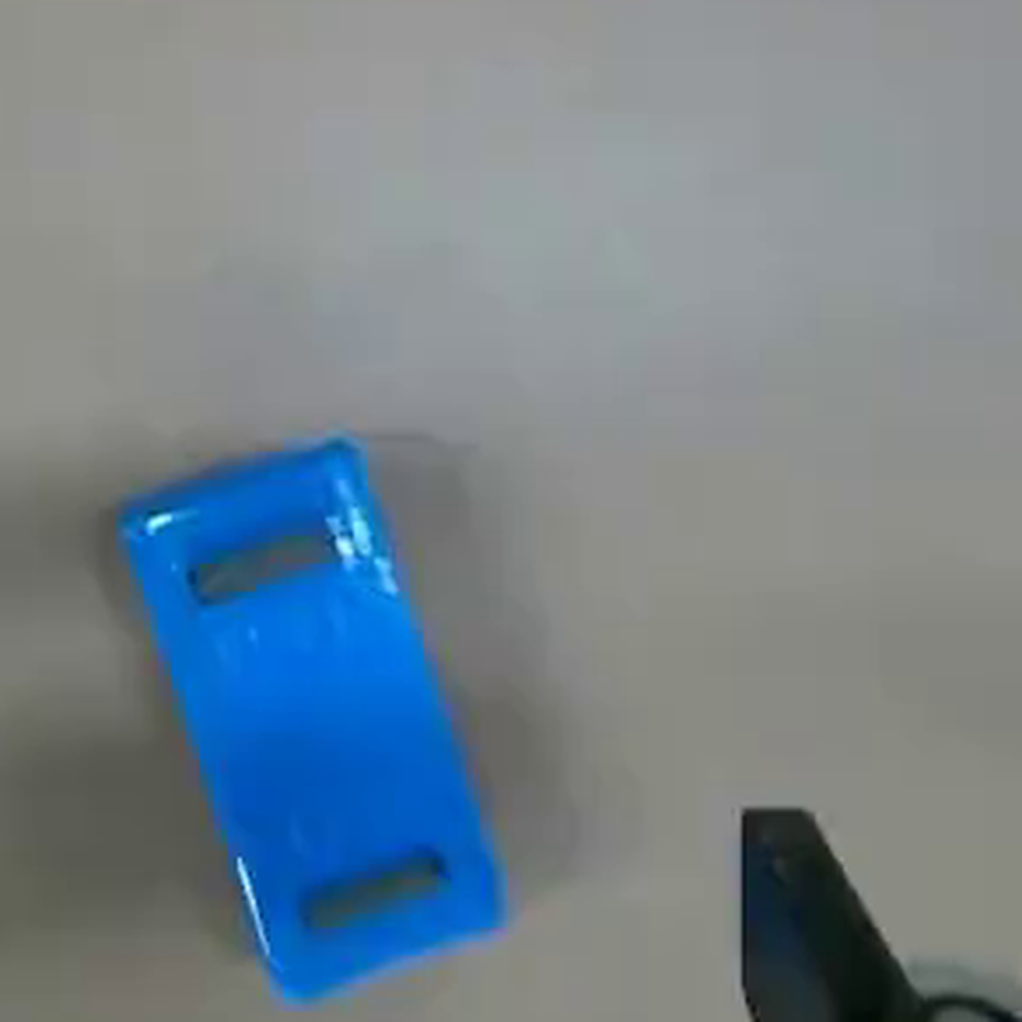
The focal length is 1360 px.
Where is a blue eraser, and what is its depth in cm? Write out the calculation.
Location: (264, 565)
Edge pixels: (232, 466), (397, 960)
Size in the image = √((397 - 232)² + (960 - 466)²) = 521 px
Real size ≈ 11.2 cm
Distance from the camera = focal length × real size / size in the image = 1360 × 11.2 / 521 = 29.2 cm
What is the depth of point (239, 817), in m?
0.28
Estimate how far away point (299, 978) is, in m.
0.29
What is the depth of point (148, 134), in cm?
32.0
